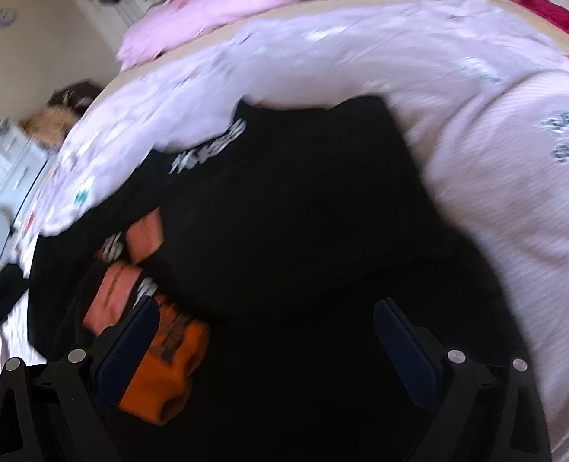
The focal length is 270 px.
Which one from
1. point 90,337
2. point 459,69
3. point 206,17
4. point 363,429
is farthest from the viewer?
point 206,17

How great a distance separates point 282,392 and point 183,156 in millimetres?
256

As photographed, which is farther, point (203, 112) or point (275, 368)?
point (203, 112)

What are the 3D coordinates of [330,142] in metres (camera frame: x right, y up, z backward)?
(0.038, 0.072, -0.206)

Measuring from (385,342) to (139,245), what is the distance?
0.737ft

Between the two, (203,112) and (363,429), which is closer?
(363,429)

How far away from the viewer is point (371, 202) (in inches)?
6.54

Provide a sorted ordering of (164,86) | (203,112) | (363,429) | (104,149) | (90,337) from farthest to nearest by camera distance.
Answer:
(164,86) → (104,149) → (203,112) → (90,337) → (363,429)

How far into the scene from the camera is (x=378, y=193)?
16.8cm

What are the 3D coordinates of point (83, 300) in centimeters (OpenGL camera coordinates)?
(-19.2, -6.9, -19.4)

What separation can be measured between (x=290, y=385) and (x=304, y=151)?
17.2cm

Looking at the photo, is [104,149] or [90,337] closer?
[90,337]

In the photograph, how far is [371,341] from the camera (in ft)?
0.41

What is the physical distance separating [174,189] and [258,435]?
22.8 cm

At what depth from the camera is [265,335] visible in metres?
0.15

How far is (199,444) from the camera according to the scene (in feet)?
0.39

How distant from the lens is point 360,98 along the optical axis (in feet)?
0.74

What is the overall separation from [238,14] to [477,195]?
1.01 meters

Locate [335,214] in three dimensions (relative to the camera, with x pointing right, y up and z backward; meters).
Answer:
(0.034, 0.011, -0.172)

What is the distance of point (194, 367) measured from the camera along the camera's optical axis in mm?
147

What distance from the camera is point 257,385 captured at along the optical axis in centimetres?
13.1

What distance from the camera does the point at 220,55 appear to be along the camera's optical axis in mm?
466

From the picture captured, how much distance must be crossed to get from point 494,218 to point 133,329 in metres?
0.21
